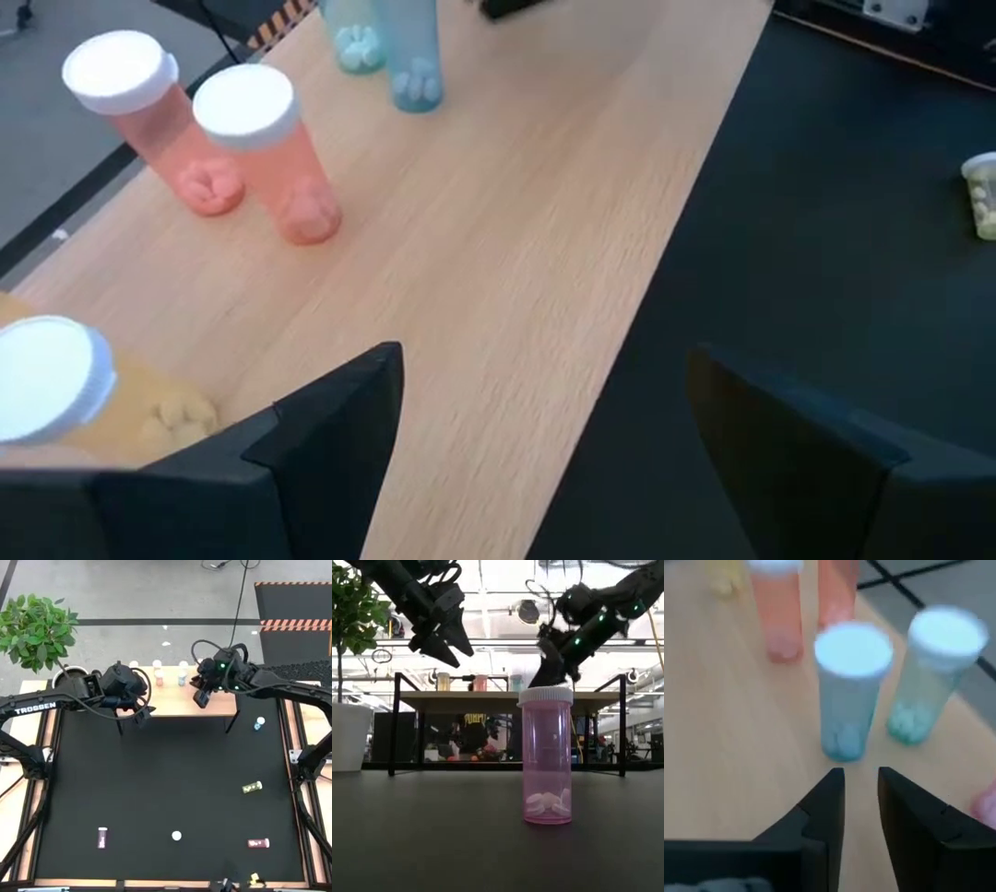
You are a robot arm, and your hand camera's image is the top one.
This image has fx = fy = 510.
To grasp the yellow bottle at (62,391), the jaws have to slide left.
